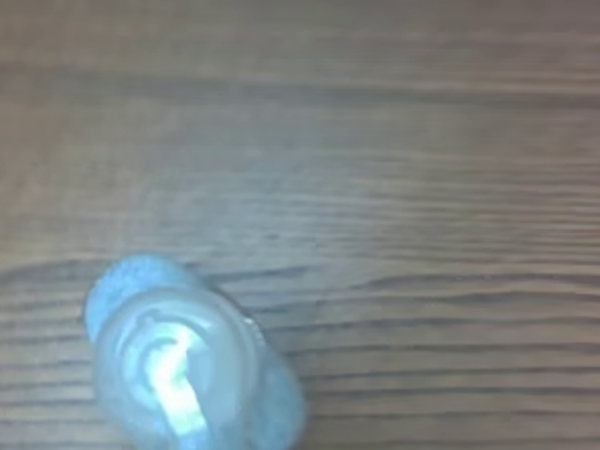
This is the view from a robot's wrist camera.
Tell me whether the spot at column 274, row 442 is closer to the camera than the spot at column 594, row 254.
Yes
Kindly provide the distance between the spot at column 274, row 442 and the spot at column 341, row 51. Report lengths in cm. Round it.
20 cm
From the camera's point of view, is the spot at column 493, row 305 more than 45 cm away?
No
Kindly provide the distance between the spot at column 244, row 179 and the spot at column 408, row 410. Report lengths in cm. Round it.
13 cm
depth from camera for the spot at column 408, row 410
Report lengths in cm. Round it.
30 cm
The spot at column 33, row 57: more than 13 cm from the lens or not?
Yes
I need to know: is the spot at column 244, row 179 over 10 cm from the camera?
Yes
